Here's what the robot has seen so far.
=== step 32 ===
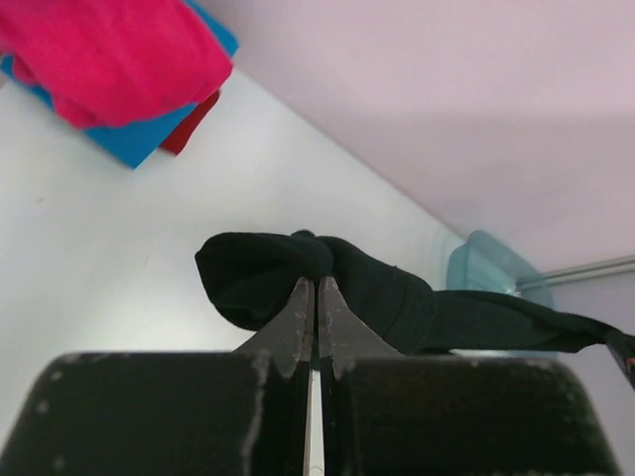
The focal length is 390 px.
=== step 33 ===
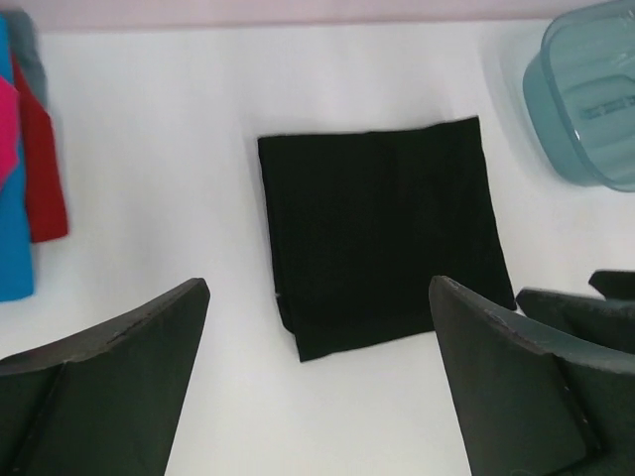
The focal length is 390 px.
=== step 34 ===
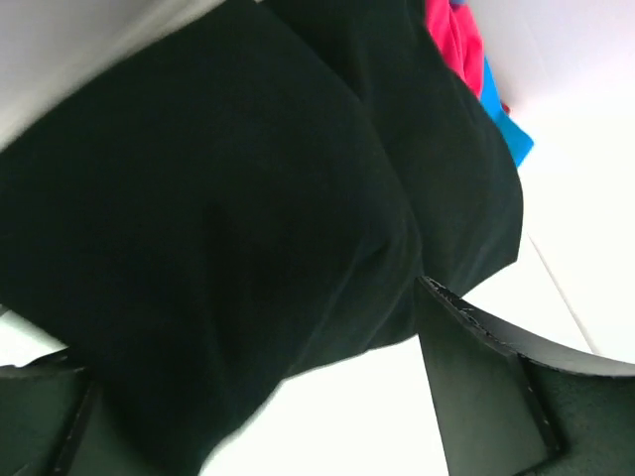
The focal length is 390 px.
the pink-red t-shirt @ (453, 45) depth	8.8 inches
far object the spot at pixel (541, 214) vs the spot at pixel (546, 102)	The spot at pixel (541, 214)
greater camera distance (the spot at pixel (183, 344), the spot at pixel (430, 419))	The spot at pixel (430, 419)
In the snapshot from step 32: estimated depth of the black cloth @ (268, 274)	6.2 inches
